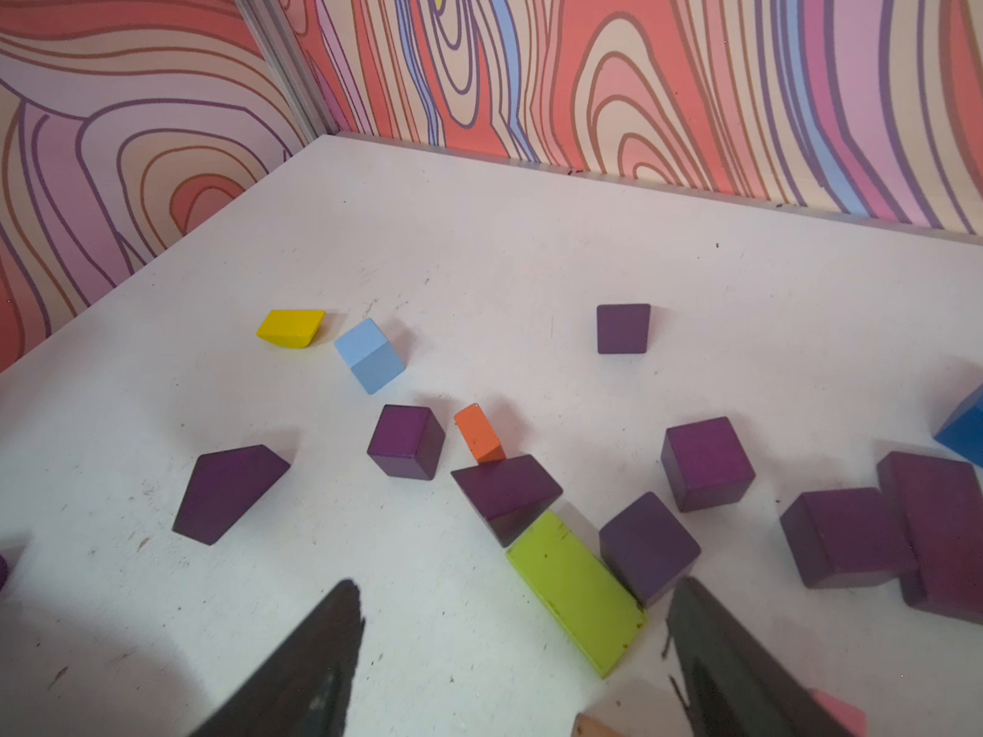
Operator: left or right of the gripper, the cube at (x=650, y=551)?
Robot: Right.
Operator: Am I, at my fingertips, closer than 36 cm to the purple block at (x=961, y=581)? Reply YES or NO.
Robot: YES.
Operator: How far must I push the gripper forward so the fingertips line up with the cube at (x=650, y=551), in centimeters?
Robot: About 5.9 cm.
